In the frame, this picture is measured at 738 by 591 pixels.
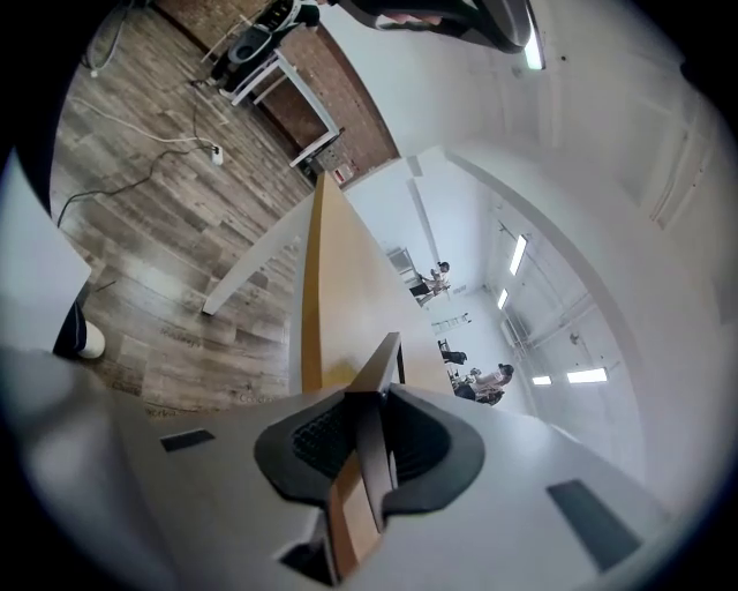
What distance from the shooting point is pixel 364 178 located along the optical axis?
2.640 m

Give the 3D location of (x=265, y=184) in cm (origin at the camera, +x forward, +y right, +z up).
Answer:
(129.7, -99.0, 104.0)

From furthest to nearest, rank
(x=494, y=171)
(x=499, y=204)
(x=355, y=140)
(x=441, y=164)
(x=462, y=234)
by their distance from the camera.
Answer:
1. (x=462, y=234)
2. (x=499, y=204)
3. (x=441, y=164)
4. (x=355, y=140)
5. (x=494, y=171)

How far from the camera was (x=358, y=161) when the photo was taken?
7.775 feet

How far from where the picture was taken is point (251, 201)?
1081 mm

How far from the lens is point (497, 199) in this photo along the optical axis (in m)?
3.072

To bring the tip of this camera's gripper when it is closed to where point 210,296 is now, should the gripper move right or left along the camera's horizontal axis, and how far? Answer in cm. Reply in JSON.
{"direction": "left", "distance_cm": 61.9}

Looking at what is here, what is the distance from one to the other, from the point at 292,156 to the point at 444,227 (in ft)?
11.308

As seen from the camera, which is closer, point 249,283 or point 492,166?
point 249,283

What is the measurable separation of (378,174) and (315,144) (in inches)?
47.15

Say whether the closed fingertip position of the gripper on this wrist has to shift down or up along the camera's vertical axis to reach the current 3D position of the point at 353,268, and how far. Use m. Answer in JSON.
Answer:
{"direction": "up", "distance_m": 0.101}

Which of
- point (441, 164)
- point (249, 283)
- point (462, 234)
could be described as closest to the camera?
point (249, 283)

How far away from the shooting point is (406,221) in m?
3.600

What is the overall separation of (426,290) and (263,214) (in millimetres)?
3453

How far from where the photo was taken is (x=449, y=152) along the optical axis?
89.81 inches

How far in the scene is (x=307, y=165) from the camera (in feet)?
7.113

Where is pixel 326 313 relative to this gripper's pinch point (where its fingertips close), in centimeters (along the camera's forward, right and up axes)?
(6.3, -3.9, 3.7)

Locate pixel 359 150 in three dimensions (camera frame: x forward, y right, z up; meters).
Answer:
(2.234, -0.218, 2.261)

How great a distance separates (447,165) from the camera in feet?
8.563

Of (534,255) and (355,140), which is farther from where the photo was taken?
(534,255)

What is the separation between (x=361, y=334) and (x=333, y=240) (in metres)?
0.145

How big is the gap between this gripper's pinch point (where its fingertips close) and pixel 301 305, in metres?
0.105

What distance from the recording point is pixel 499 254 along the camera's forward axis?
14.695 ft

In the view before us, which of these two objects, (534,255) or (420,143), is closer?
(420,143)

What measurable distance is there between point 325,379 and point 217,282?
91.5 centimetres

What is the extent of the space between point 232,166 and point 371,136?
6.861 feet

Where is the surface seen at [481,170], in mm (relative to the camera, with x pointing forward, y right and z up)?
(1797, 1431, 1679)
